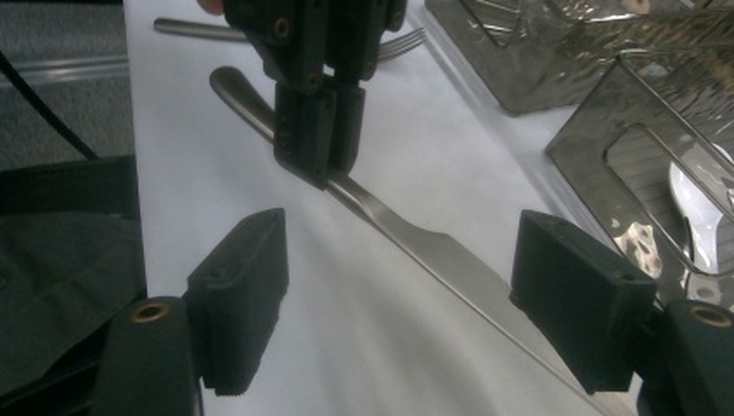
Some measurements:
[request] Is the separation between the fork at (393, 45) and the camera under 160 millimetres? (Y/N)
[reply] N
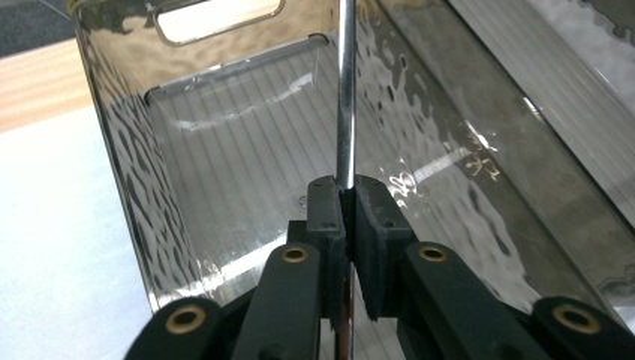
[request] Is the separation between the spot at (373, 170) and the camera under 120 millimetres? (Y/N)
[reply] N
